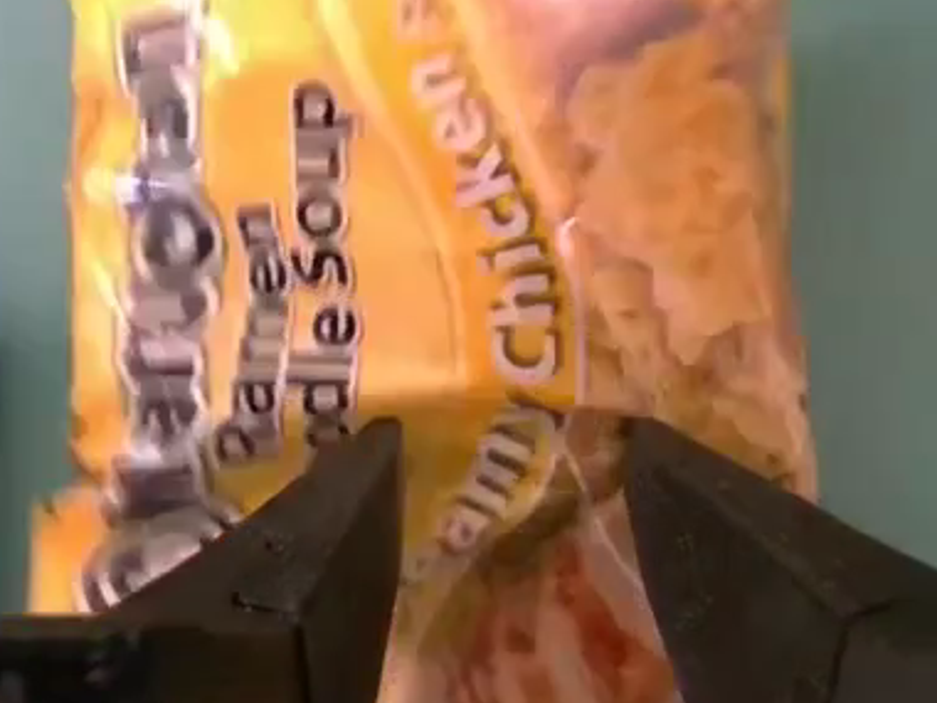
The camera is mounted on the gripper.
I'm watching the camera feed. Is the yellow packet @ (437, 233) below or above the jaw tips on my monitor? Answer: In the photo, the yellow packet @ (437, 233) is above the jaw tips.
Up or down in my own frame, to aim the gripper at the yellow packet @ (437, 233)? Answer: Move up.
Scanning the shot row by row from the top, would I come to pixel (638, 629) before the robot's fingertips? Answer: No.
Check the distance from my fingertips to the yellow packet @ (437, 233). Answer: My estimate: 3 centimeters.
